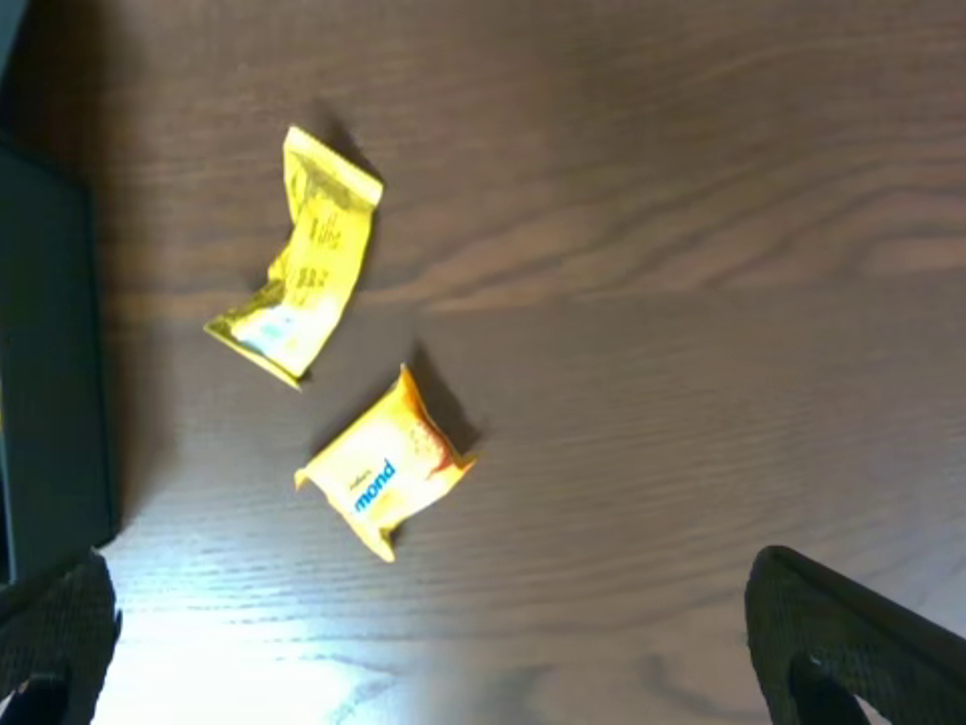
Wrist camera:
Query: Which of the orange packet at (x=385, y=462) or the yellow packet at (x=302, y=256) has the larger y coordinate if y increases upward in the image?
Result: the yellow packet
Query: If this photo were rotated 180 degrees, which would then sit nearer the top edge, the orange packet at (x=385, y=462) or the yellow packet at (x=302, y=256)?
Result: the orange packet
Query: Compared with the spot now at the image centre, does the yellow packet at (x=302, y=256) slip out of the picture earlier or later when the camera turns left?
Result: later
